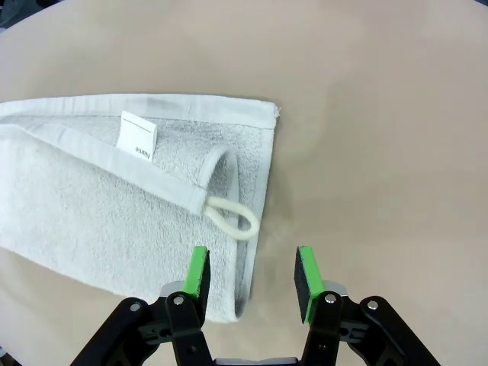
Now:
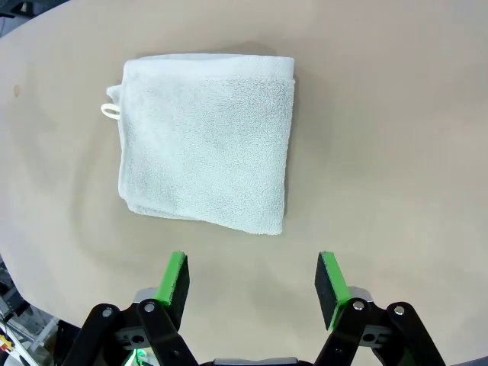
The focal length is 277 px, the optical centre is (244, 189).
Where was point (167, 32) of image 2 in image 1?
[47, 70]
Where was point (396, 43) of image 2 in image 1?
[277, 64]
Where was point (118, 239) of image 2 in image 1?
[15, 274]
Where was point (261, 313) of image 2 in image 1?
out of view
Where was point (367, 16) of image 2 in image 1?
[237, 32]
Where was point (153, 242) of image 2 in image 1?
[36, 285]
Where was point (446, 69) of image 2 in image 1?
[365, 99]
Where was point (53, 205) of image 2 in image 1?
out of view
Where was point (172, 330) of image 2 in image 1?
on the gripper
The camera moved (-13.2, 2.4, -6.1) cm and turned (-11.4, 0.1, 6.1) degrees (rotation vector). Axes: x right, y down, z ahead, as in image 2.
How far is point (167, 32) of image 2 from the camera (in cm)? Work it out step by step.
In image 1: (47, 70)
Lens distortion: too large to triangulate
Estimated depth ≈ 24.1 cm
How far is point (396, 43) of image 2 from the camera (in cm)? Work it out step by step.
In image 1: (277, 64)
Lens distortion: too large to triangulate
Estimated depth ≈ 20.7 cm
